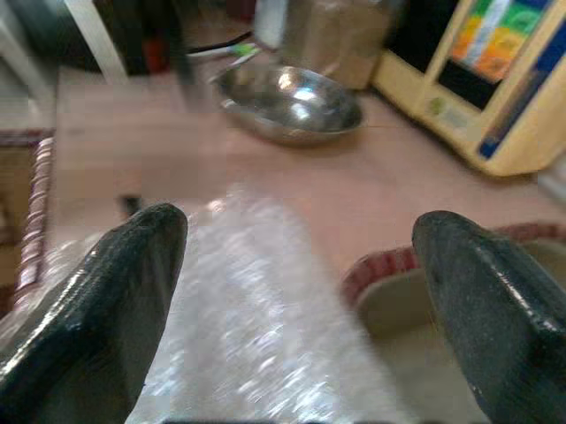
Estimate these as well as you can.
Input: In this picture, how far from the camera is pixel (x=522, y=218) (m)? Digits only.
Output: 0.352
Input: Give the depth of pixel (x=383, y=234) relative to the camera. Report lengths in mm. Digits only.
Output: 293
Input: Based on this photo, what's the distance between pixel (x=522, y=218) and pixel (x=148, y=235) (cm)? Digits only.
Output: 38.5
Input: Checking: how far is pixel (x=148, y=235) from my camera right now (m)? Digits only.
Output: 0.076
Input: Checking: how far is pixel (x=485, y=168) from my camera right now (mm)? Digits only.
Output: 362
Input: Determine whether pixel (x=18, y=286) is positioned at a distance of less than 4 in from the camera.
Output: no
